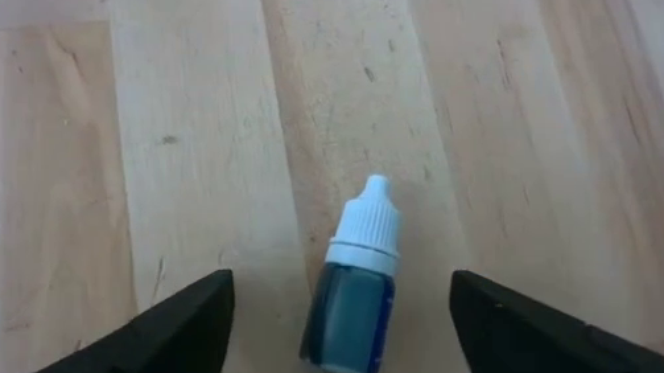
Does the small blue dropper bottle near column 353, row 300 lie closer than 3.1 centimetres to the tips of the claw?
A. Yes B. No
A
